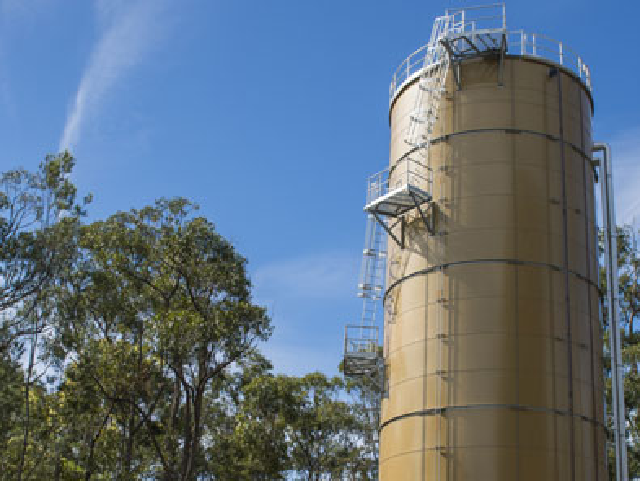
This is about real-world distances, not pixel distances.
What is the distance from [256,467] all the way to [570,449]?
21.4 meters

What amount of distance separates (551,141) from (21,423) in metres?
20.2

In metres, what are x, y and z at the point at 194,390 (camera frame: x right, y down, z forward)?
(-4.69, 5.61, 32.42)

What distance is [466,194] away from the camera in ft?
68.1

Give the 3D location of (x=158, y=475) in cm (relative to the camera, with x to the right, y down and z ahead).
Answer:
(-696, 1013, 3742)

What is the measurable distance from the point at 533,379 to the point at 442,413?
2118 millimetres

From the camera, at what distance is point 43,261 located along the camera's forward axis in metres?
23.8

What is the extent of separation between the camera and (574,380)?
63.3ft

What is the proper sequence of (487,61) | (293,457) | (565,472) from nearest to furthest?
(565,472), (487,61), (293,457)

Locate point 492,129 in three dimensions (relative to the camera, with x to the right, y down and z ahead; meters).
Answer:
(4.21, -2.70, 21.14)

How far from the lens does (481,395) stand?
739 inches

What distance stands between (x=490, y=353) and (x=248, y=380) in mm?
24039

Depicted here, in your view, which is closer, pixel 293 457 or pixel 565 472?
pixel 565 472

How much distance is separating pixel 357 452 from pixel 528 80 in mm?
29121

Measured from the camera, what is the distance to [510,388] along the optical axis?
18652mm

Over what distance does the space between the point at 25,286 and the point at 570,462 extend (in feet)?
47.8

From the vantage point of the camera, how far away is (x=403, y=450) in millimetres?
19818

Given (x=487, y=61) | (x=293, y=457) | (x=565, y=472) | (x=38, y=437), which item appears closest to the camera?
(x=565, y=472)

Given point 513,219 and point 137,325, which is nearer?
point 513,219

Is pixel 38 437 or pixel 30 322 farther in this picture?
pixel 38 437

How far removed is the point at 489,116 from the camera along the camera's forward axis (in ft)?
70.0

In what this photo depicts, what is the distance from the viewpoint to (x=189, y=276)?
32.0 m

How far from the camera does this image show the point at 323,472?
45.8 metres
